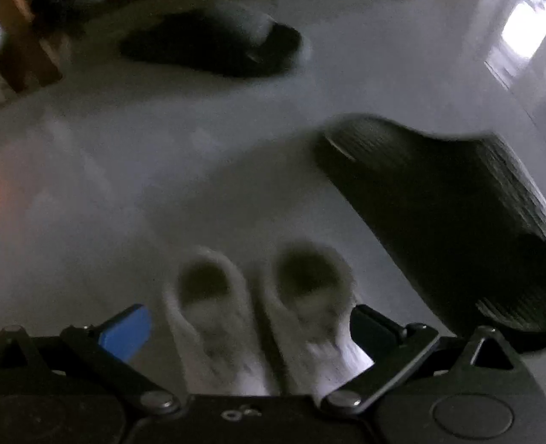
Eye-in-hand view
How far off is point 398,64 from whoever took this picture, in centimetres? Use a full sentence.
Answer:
Looking through the camera, point 398,64 is about 36.2cm away.
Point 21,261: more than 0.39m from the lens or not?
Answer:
no
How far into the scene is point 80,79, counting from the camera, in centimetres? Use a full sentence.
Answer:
Point 80,79 is at a depth of 37.8cm.
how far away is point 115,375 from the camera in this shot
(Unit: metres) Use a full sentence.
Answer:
Point 115,375 lies at roughly 0.063m from the camera.
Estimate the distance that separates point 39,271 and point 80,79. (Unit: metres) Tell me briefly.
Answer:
Straight-line distance, point 39,271 to point 80,79: 0.293m.
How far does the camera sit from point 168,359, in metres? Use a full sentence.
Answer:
In camera coordinates, point 168,359 has a depth of 0.235m.
